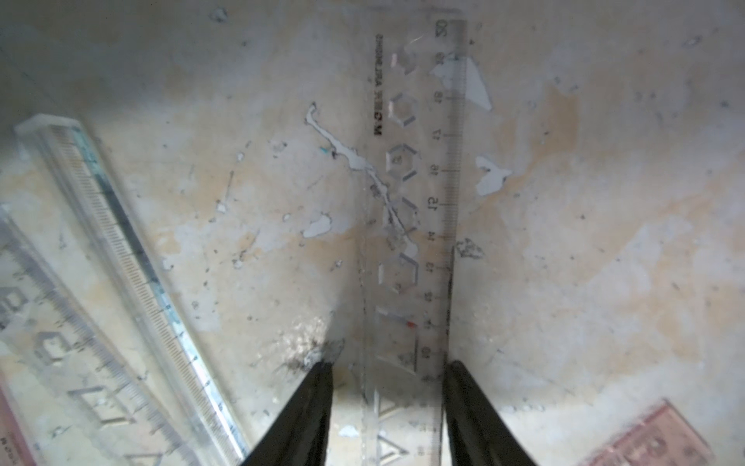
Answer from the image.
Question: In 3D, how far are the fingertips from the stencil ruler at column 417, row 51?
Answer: 0.102m.

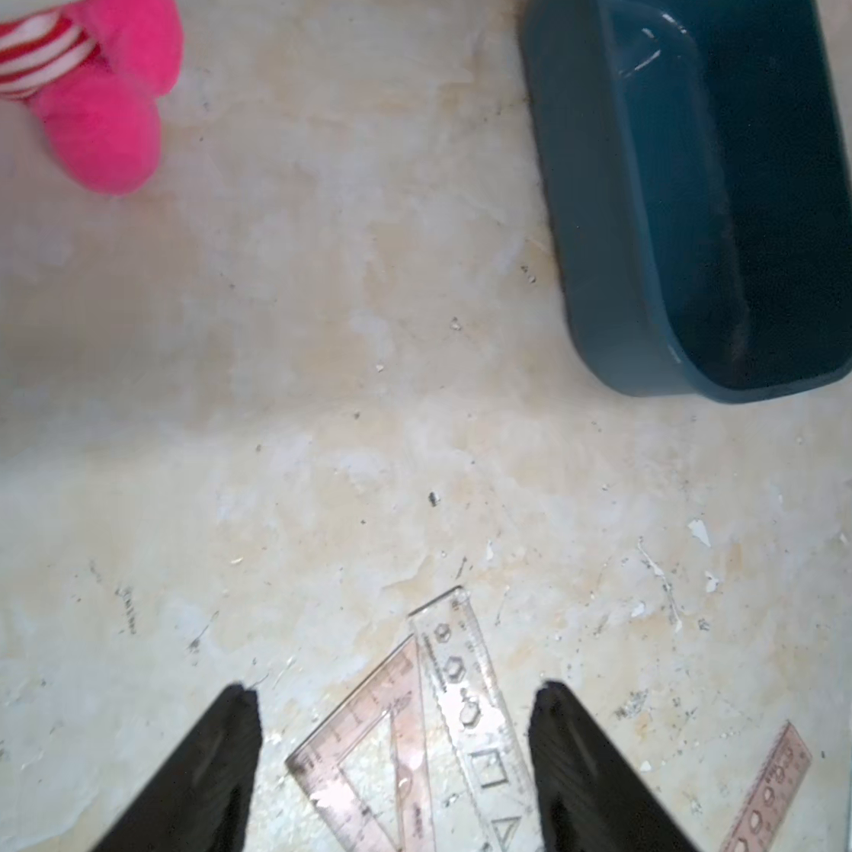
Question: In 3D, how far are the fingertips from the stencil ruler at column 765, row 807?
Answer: 0.346m.

